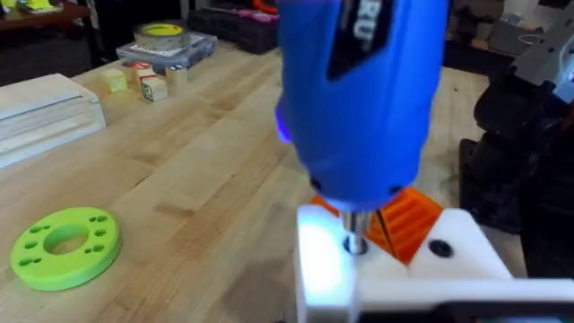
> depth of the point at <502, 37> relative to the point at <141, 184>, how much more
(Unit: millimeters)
1184 mm
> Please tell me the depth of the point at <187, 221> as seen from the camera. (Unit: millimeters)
366 mm
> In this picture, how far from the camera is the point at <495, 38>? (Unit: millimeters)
1608 mm
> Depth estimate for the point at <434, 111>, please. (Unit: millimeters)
648 mm
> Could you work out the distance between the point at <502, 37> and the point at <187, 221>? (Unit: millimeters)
1824 mm
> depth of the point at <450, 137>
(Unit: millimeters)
570 mm
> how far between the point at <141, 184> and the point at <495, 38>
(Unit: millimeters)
1830 mm
